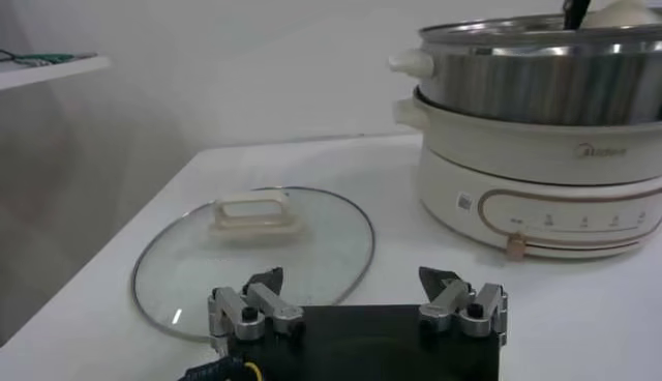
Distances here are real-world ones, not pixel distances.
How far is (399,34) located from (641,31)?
17.99 inches

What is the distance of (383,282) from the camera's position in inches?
13.66

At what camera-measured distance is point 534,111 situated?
0.284 m

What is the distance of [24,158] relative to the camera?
774 millimetres

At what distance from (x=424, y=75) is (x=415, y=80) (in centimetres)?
34.2

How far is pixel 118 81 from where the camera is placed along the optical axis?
69.8cm

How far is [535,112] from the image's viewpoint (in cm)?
28.4

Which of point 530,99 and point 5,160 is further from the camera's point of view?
point 5,160

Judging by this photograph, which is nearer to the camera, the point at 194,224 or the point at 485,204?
the point at 485,204

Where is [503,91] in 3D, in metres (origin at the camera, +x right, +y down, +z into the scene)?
(0.146, -0.088, 0.292)

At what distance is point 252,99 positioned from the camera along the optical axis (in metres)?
0.712

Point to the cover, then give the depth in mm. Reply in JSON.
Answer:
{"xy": [321, 243], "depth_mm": 409}

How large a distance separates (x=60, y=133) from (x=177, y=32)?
0.366 metres

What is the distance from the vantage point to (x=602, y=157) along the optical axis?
0.923 ft

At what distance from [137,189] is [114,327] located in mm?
580

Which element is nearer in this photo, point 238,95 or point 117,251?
point 117,251

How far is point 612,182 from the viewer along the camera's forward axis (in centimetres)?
29.1

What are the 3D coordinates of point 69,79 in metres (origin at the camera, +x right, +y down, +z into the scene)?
(-0.549, -0.237, 0.697)
